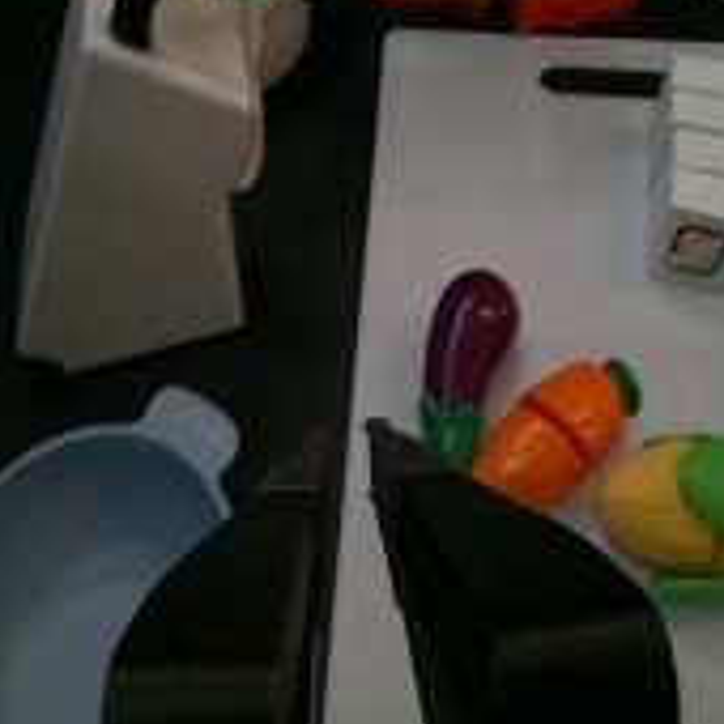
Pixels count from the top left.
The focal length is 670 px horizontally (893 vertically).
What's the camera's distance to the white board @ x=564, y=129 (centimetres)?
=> 36.6 centimetres.
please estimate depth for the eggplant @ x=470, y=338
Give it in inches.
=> 11.2 inches.
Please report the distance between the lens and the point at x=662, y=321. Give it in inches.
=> 12.4 inches.
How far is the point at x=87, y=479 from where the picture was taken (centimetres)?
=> 24.0 centimetres.
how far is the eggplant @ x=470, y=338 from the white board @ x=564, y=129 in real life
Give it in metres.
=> 0.137 metres.
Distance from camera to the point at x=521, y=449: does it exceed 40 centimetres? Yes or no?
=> No.
